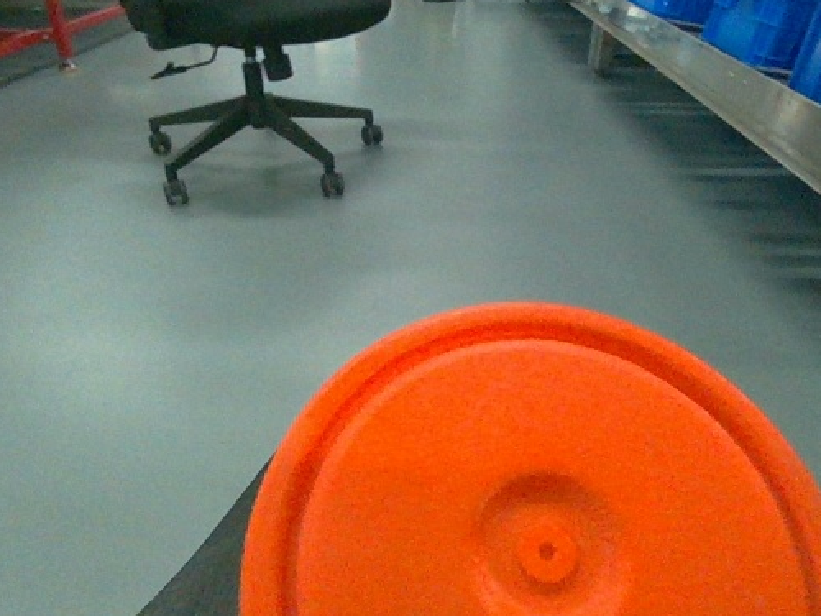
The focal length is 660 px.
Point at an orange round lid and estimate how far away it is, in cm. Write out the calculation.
Position in the image: (524, 482)
Opposite edges: (263, 483), (813, 483)
Apparent span = 813 - 263 = 550 px
Real span: about 5.7 cm
Distance = focal length * real span / apparent span = 660 * 5.7 / 550 = 6.8 cm
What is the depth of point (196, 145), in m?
1.60
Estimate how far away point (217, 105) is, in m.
1.77
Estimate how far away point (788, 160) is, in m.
1.02
